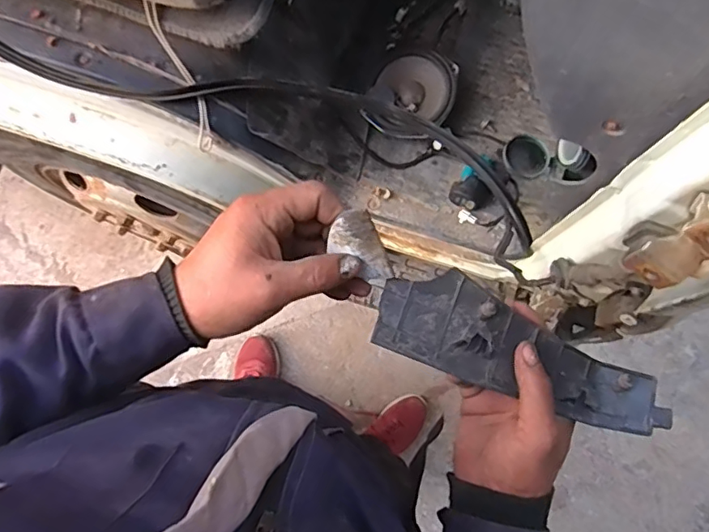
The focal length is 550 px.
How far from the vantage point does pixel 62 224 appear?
1.668 metres

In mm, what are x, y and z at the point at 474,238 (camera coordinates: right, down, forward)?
(197, -46, 887)

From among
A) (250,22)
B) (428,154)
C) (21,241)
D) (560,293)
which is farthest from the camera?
(21,241)

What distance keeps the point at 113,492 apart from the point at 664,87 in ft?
1.492

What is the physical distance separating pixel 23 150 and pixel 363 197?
1.948 ft

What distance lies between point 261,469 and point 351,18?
2.464 feet

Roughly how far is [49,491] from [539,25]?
412 millimetres

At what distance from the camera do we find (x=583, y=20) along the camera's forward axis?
37.6 centimetres

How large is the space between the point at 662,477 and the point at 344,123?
1.249 m

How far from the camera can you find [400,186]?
90.7cm

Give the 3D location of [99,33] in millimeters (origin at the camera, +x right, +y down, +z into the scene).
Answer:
(-316, -290, 717)

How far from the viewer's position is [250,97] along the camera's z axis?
765 mm

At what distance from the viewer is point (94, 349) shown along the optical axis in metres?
0.355

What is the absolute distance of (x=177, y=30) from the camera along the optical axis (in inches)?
27.22

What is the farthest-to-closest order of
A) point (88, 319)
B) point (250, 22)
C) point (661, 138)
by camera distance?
point (250, 22) > point (661, 138) > point (88, 319)

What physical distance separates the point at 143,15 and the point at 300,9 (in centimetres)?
21.6

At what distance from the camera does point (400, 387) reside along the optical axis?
1.473 m

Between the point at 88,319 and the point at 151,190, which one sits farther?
the point at 151,190

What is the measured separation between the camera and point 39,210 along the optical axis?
1678 mm

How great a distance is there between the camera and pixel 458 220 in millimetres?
891

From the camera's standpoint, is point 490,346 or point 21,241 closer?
point 490,346

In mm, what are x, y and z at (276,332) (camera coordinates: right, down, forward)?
(-204, 176, 1485)

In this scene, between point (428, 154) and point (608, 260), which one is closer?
point (608, 260)
